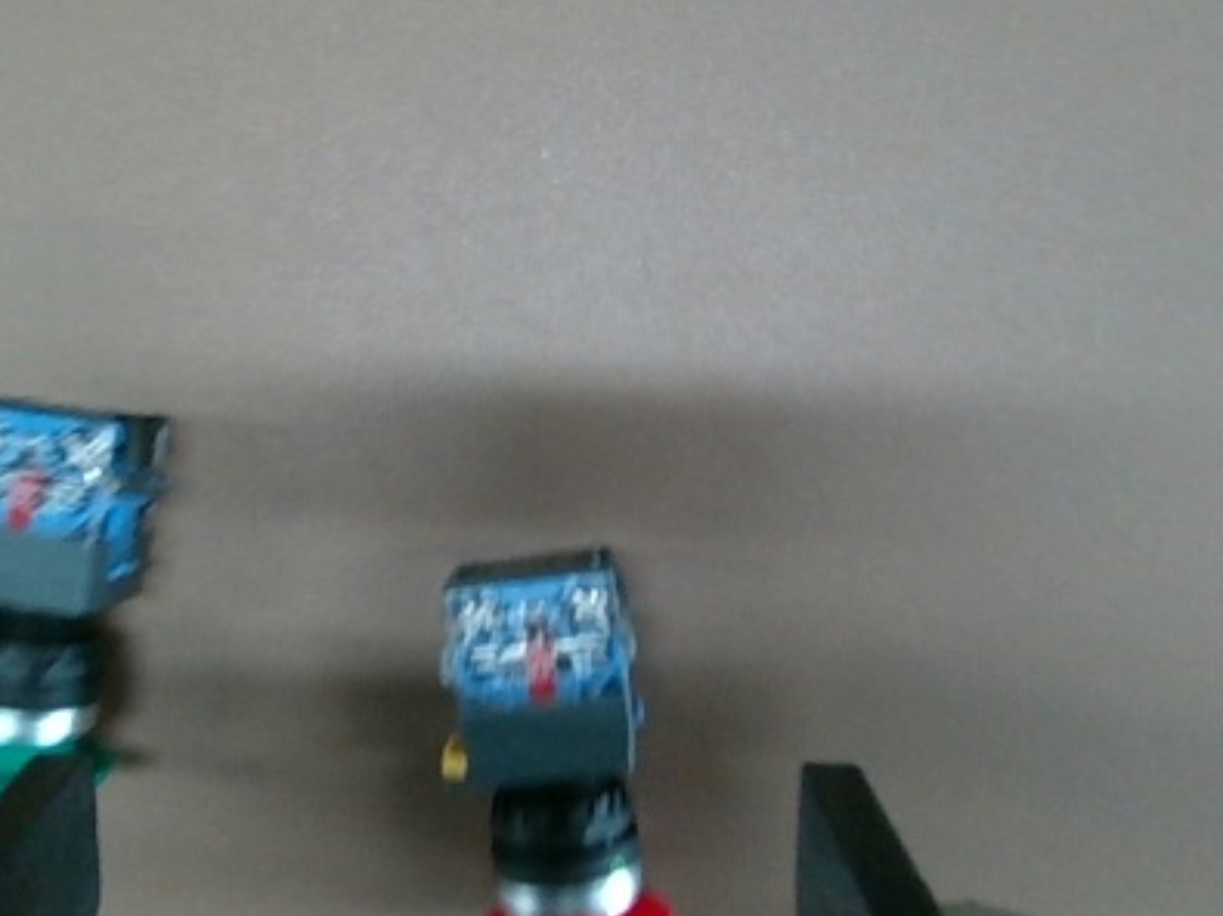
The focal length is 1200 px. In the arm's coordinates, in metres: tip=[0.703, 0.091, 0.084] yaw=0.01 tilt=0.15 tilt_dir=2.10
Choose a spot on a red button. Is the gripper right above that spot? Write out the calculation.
Red button: pixel (552, 772)
Where the gripper would land: (503, 679)
Gap right in the image ≈ 0.009 m
Gap up in the image ≈ -0.018 m
Image right, in the arm's axes = (cos(yaw), sin(yaw)) = (cos(0.01), sin(0.01)) = (1.000, 0.010)
Image up, in the arm's axes = (-sin(yaw), cos(yaw)) = (-0.010, 1.000)
Move = gap right × image right + gap up × image up = 0.009 × (1.000, 0.010) + (-0.018) × (-0.010, 1.000) = (0.009, -0.018) m
Goal = tip + move = (0.703, 0.091) + (0.009, -0.018) = (0.712, 0.073) m
Distance to move = √(0.009² + (-0.018)²) = 0.02012 m
Lined up (within 0.02 m)? 0.02012 ≥ 0.02, so no
